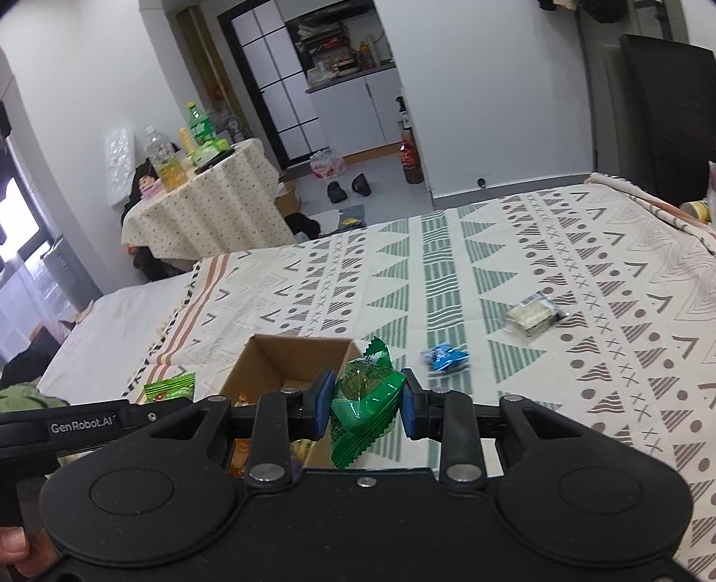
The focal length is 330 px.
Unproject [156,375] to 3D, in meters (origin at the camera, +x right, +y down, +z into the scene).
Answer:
(-0.445, 0.184, 0.624)

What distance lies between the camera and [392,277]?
0.615 metres

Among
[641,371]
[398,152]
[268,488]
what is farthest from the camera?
[398,152]

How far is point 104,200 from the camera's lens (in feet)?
4.722

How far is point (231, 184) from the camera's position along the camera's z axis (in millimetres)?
994

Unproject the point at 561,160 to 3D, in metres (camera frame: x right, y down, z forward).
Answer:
(1.063, -0.687, 1.427)

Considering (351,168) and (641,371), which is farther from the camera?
(351,168)

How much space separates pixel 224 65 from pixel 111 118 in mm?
1907

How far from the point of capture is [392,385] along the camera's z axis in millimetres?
123

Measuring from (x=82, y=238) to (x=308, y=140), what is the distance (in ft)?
8.234

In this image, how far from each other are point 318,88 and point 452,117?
1.557m

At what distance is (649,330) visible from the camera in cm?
31.4

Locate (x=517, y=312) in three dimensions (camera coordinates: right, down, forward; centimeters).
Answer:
(21.6, 2.9, 41.8)

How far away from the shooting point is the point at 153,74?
1317 millimetres

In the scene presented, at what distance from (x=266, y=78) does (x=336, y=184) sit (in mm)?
1744

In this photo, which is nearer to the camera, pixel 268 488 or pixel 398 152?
pixel 268 488

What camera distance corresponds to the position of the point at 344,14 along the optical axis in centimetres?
222.7

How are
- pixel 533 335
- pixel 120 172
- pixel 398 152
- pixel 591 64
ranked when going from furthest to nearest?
1. pixel 398 152
2. pixel 120 172
3. pixel 591 64
4. pixel 533 335

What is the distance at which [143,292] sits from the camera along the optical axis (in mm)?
1021

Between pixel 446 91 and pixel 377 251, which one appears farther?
pixel 446 91

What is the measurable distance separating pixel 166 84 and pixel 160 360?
1.595 m

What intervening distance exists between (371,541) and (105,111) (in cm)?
223.2

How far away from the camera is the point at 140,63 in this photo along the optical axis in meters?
1.262
